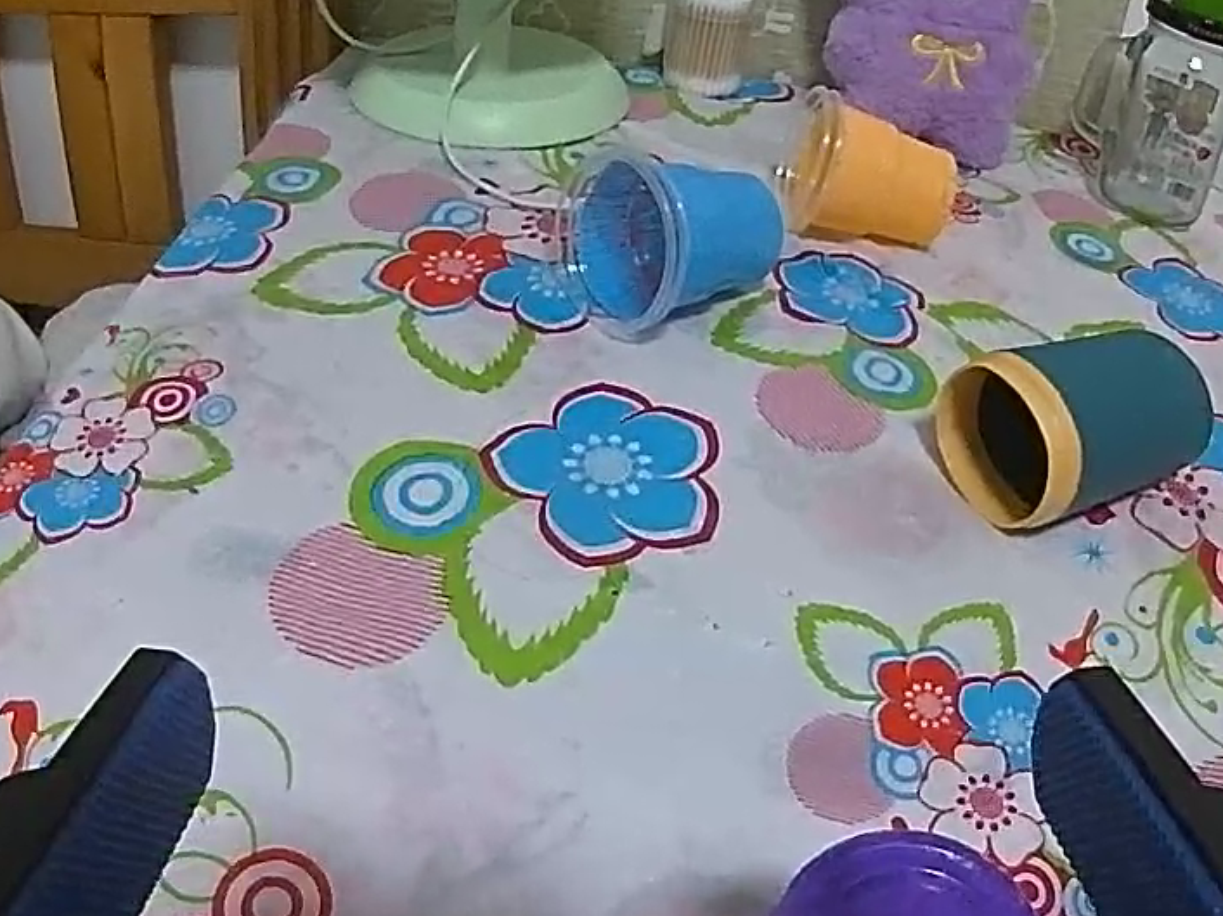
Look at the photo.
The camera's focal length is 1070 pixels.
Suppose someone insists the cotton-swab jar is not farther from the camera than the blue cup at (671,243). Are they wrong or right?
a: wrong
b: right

a

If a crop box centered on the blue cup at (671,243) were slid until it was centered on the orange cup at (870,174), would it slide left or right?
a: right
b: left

a

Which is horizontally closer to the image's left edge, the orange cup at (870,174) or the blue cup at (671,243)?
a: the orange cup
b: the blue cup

b

